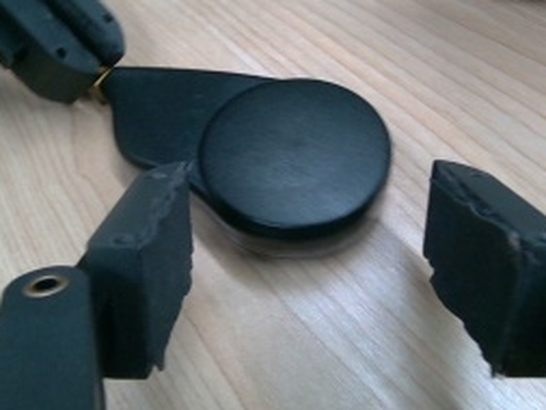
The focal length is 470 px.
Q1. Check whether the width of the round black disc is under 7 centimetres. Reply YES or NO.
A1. YES

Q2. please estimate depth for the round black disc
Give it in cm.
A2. 10.0

